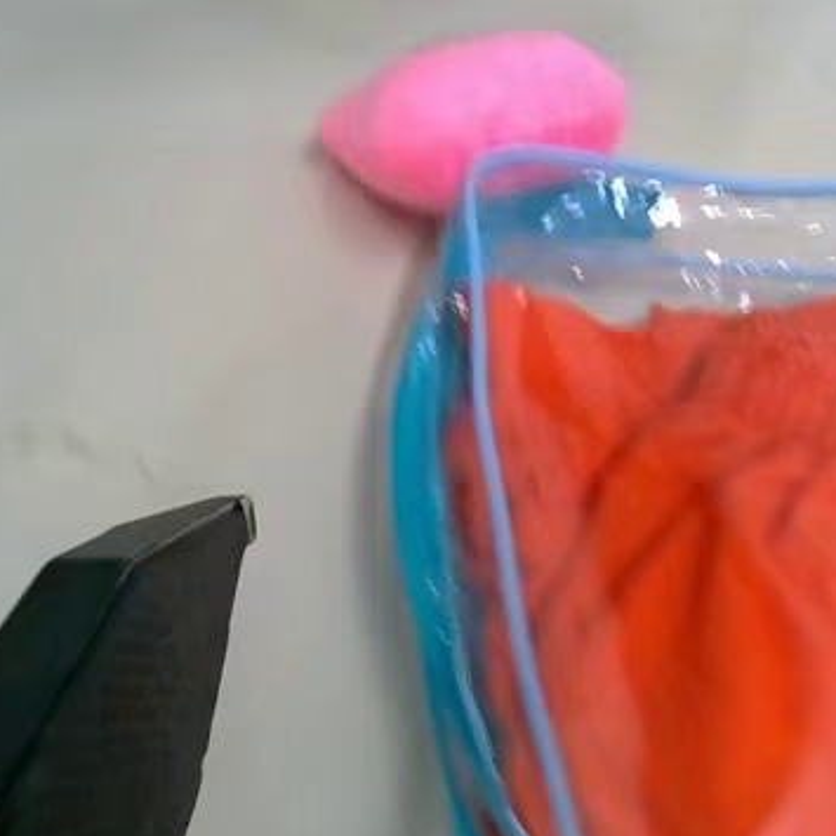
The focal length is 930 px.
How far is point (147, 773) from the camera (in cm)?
7.2
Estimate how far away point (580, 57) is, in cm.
29.8
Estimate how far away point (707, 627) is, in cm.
20.5
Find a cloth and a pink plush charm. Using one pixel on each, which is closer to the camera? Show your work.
Cloth: at (787, 832), depth ≈ 18.5 cm
Pink plush charm: at (410, 133), depth ≈ 28.1 cm
Compare the depths: 18.5 < 28.1
Closer to the camera: cloth
